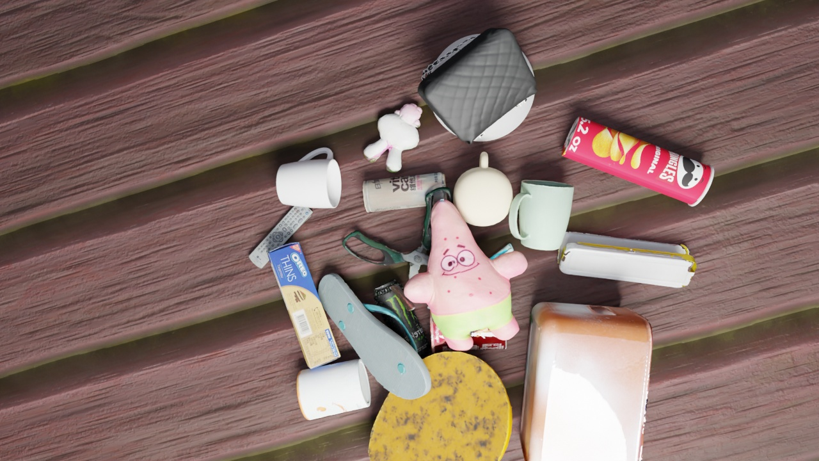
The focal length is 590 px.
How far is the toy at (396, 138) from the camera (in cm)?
98.3
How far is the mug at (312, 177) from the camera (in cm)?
98.4
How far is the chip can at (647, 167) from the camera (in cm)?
93.6
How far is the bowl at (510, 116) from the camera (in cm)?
95.4
